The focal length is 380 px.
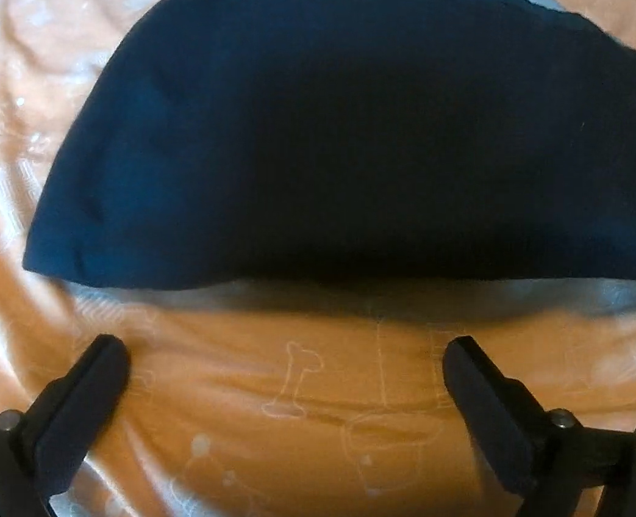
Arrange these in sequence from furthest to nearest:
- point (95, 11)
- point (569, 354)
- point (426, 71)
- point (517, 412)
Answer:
point (95, 11) > point (426, 71) > point (569, 354) > point (517, 412)

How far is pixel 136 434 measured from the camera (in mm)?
86

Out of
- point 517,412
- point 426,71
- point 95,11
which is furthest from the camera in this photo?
point 95,11

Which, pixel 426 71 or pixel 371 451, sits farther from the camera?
pixel 426 71

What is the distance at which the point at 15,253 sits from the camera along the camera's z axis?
0.362 feet

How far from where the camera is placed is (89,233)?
0.10m

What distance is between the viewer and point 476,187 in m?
0.12

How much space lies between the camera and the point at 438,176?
116 mm

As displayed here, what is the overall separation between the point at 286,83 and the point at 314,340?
0.10 meters

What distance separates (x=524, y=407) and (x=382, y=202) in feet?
0.23

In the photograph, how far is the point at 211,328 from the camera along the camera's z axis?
0.10 metres

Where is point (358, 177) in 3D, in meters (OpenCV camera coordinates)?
(0.013, -0.025, 0.114)

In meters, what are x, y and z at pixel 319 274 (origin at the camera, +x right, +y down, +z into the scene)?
(0.001, 0.005, 0.111)

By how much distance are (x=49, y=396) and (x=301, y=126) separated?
0.11 metres

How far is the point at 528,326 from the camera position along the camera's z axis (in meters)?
0.10

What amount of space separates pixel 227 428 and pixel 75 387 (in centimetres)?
4.0

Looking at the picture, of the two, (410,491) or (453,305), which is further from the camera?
(453,305)

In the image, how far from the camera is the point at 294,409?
0.304 feet

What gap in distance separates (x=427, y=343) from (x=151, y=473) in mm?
85

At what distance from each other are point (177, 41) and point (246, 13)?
0.133 feet

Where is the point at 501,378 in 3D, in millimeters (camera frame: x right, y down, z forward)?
(46, 30, 82)

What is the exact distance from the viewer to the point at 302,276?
11.1 cm

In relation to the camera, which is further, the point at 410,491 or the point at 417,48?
the point at 417,48
